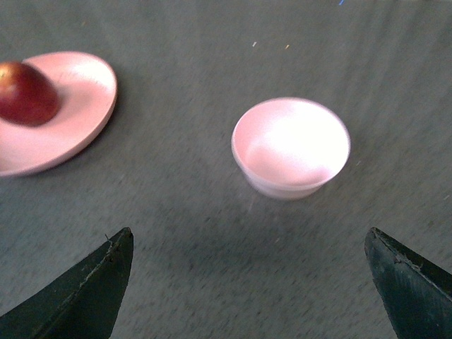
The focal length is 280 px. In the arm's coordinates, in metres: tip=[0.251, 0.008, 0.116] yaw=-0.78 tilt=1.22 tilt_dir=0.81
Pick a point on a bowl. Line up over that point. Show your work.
Bowl: pixel (291, 143)
Where the gripper would land: (247, 334)
Offset right in the picture ~ 0.063 m
Offset up in the picture ~ 0.210 m
Picture right, in the arm's axes = (cos(yaw), sin(yaw)) = (cos(-0.78), sin(-0.78)) = (0.711, -0.703)
Picture up, in the arm's axes = (-sin(yaw), cos(yaw)) = (0.703, 0.711)
Move = offset right * picture right + offset up * picture up = 0.063 * (0.711, -0.703) + 0.210 * (0.703, 0.711) = (0.192, 0.105) m
Target = tip + move = (0.251, 0.008) + (0.192, 0.105) = (0.443, 0.113) m
Distance to move = sqrt(0.192**2 + 0.105**2) = 0.219 m
Lined up already (within 0.02 m)? 0.219 >= 0.02, so no
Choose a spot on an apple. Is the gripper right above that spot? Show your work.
Apple: pixel (30, 102)
Where the gripper would land: (247, 334)
Offset right in the picture ~ -0.276 m
Offset up in the picture ~ 0.260 m
Picture right, in the arm's axes = (cos(yaw), sin(yaw)) = (cos(-0.78), sin(-0.78)) = (0.711, -0.703)
Picture up, in the arm's axes = (-sin(yaw), cos(yaw)) = (0.703, 0.711)
Move = offset right * picture right + offset up * picture up = -0.276 * (0.711, -0.703) + 0.260 * (0.703, 0.711) = (-0.013, 0.379) m
Target = tip + move = (0.251, 0.008) + (-0.013, 0.379) = (0.238, 0.387) m
Distance to move = sqrt((-0.013)**2 + 0.379**2) = 0.379 m
Lined up (within 0.02 m)? 0.379 >= 0.02, so no
